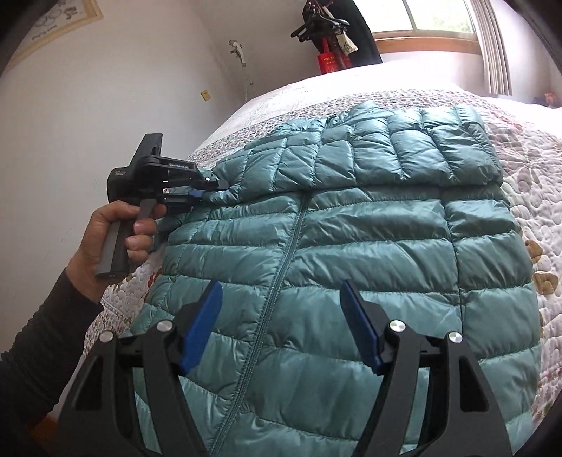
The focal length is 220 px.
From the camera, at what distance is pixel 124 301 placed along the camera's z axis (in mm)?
307

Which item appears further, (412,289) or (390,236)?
(390,236)

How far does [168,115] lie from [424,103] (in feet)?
4.638

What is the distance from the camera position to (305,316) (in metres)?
0.147

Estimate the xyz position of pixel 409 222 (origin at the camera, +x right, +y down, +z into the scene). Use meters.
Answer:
(0.105, -0.007, 0.158)

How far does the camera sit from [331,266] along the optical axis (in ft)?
0.554

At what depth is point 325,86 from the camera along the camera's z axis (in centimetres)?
66.2

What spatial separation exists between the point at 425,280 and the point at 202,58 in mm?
2029

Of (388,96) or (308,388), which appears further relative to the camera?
(388,96)

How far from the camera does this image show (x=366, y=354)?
2.82 inches

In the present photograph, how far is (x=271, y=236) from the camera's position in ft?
0.744

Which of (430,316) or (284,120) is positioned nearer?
(430,316)

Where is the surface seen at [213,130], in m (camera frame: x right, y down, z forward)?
(-0.541, -0.779, 1.504)

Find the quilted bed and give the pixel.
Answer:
(527, 169)

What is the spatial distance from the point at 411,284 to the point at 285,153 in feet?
0.800

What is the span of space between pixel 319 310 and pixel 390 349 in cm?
8.4

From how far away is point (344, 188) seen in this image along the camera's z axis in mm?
228

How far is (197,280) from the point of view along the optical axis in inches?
8.89
